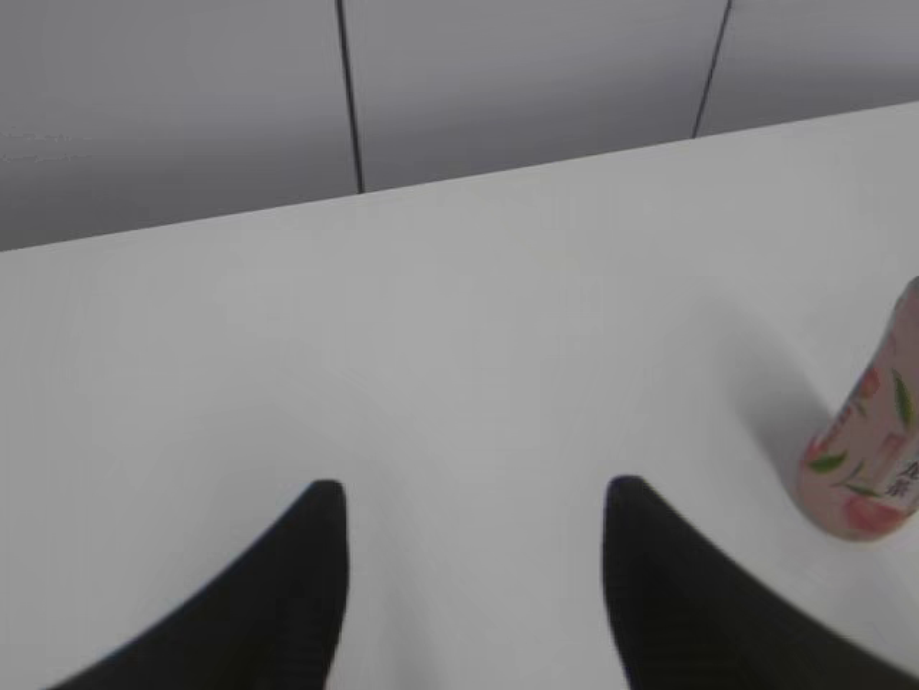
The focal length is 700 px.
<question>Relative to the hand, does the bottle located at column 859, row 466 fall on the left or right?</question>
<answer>right</answer>
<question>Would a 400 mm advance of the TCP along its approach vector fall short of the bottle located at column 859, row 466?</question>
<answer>no</answer>
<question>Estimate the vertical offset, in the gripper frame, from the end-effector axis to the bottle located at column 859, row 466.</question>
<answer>down 137 mm</answer>
